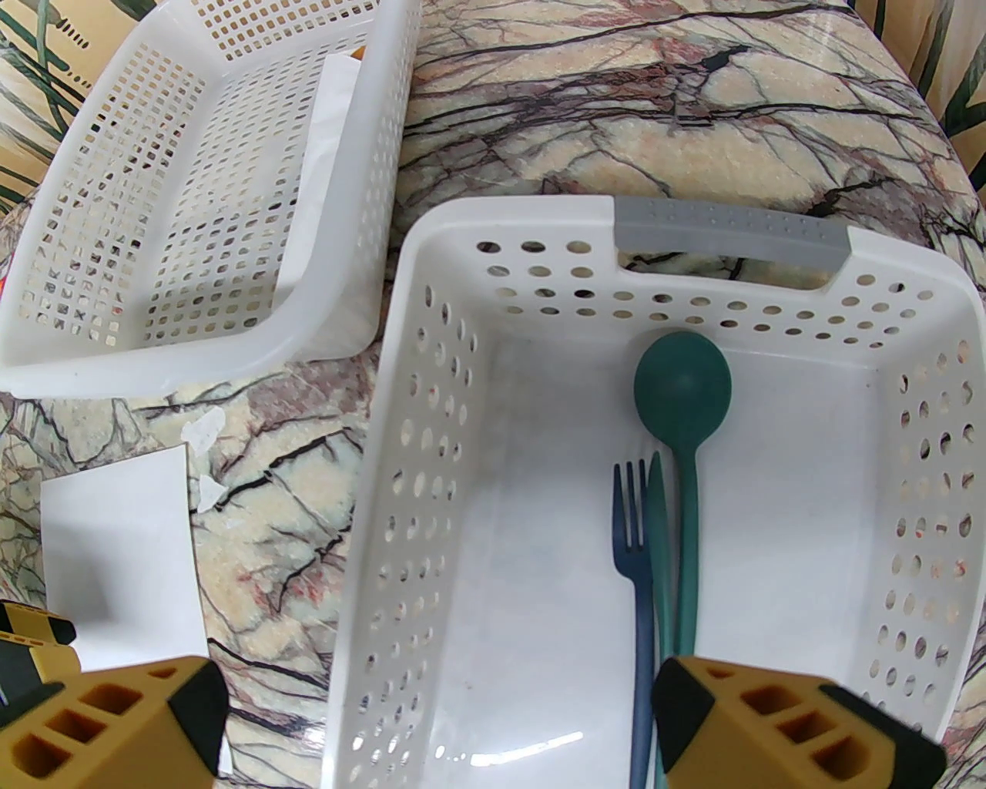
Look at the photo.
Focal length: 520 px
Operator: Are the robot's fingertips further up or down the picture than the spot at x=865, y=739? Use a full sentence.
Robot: The robot's fingertips are further up in the picture.
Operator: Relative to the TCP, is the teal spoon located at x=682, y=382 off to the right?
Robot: Yes
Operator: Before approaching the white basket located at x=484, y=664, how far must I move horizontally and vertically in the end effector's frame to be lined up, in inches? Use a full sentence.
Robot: The in-plane displacement from the gripper axis to the white basket located at x=484, y=664 amounts to 0.6 inches to the right and 4.2 inches down.
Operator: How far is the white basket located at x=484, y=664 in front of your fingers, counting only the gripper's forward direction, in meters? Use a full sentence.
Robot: Depth-wise, along the approach, the white basket located at x=484, y=664 lies in front of the fingers by 0.068 meters.
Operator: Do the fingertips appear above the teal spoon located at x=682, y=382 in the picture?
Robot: No.
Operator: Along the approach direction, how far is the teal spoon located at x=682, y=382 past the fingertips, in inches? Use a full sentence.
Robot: The teal spoon located at x=682, y=382 lies ahead of the gripper tips, along the gripper axis, by 4.4 inches.
